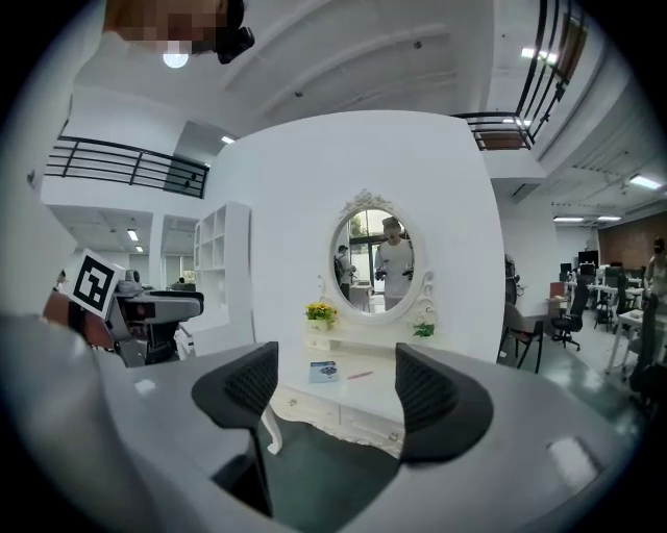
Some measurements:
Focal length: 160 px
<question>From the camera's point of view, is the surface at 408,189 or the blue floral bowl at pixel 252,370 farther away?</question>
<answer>I don't see any blue floral bowl in this image.</answer>
<question>distance from camera to the surface at 320,199? In centimeters, please. Round it.</question>
<answer>Looks like 99 centimetres.</answer>
<question>What distance separates the surface at 196,191 from the camera? In centimeters, please. Round it.</question>
<answer>Somewhere near 267 centimetres.</answer>
